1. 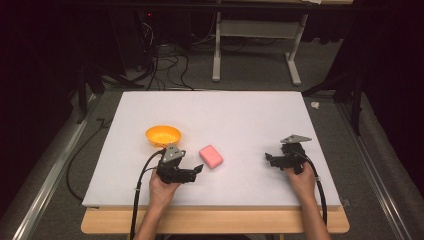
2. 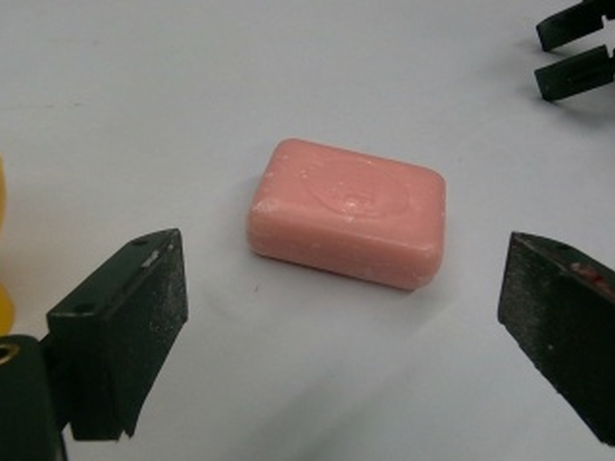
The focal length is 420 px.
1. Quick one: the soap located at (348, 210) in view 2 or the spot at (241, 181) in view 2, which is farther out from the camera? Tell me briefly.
the spot at (241, 181) in view 2
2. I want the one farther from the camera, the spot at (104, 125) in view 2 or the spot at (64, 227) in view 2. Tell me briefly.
That's the spot at (104, 125) in view 2.
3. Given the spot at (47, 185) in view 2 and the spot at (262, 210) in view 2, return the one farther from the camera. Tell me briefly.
That would be the spot at (47, 185) in view 2.
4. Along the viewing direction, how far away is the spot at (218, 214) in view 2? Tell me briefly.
I'd say 19.0 centimeters.
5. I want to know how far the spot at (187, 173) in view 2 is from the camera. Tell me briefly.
20.4 centimeters.
